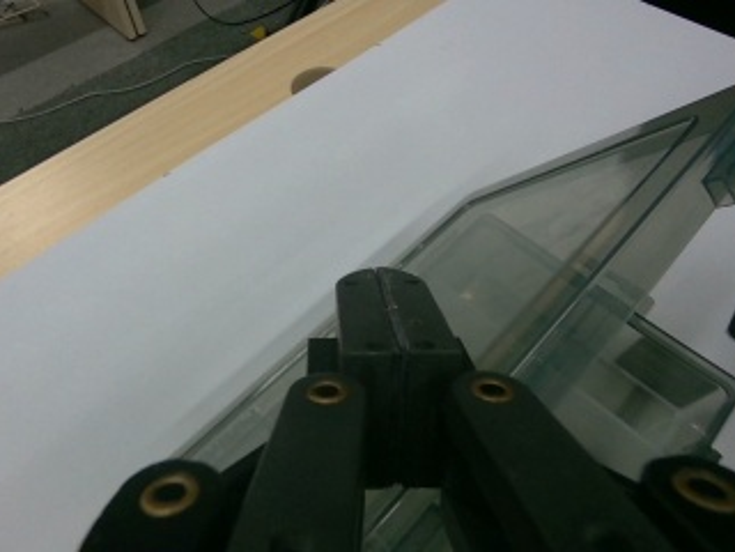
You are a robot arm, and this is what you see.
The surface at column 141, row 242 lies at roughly 29.0 centimeters from the camera.
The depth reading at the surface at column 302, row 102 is 35.9 centimeters.
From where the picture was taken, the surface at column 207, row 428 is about 23.2 centimeters away.
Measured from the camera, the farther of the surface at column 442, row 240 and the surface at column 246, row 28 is the surface at column 246, row 28.
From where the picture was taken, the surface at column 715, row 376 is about 21.7 centimeters away.
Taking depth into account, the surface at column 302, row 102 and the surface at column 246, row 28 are 140.9 centimeters apart.
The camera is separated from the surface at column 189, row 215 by 30.2 centimeters.
